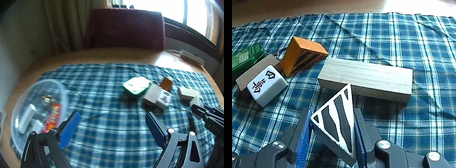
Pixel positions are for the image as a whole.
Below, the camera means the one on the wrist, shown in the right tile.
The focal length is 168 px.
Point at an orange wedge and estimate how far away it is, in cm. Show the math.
Location: (303, 56)
Opposite edges: (291, 38), (307, 67)
Apparent size = sqrt((307 - 291)^2 + (67 - 38)^2) = 33 px
Actual size ≈ 4.0 cm
Distance = focal length * actual size / apparent size = 168 * 4.0 / 33 = 20.4 cm
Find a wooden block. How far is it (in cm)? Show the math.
Location: (365, 79)
Opposite edges: (362, 96), (369, 63)
Apparent size = sqrt((369 - 362)^2 + (96 - 63)^2) = 34 px
Actual size ≈ 3.3 cm
Distance = focal length * actual size / apparent size = 168 * 3.3 / 34 = 16.3 cm
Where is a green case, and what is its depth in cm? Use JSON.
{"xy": [244, 59], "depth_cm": 20.0}
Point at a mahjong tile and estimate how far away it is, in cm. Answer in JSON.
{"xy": [267, 88], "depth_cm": 16.3}
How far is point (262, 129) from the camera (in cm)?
15.3
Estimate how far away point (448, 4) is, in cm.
24.3
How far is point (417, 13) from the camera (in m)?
0.235
